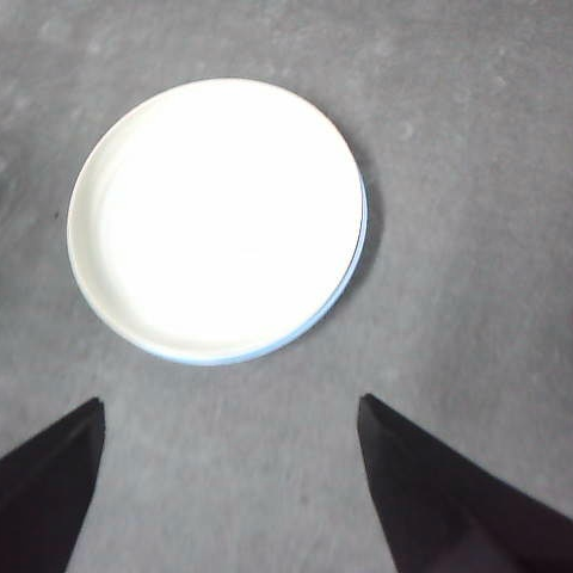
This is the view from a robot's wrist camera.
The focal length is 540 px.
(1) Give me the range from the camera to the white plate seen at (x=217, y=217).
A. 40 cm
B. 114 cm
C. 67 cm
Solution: A
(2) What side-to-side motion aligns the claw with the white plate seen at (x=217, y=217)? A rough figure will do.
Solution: Left 1 cm.
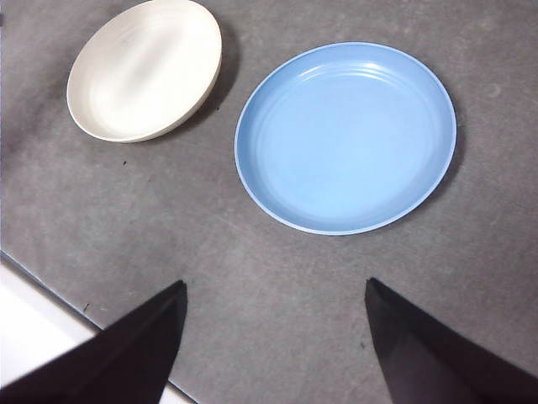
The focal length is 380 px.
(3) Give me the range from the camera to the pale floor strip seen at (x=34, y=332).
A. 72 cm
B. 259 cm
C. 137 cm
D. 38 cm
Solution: D
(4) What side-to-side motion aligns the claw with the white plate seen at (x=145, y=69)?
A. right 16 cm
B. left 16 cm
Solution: B
